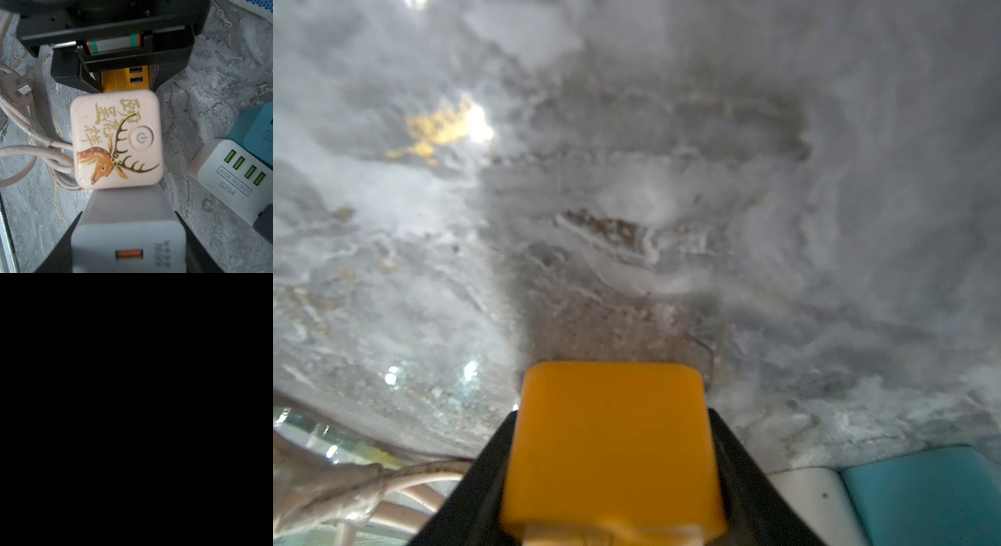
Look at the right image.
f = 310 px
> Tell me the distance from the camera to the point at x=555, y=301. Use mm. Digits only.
63
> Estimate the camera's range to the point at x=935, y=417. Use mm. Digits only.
110
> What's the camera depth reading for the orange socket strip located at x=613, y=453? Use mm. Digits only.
67
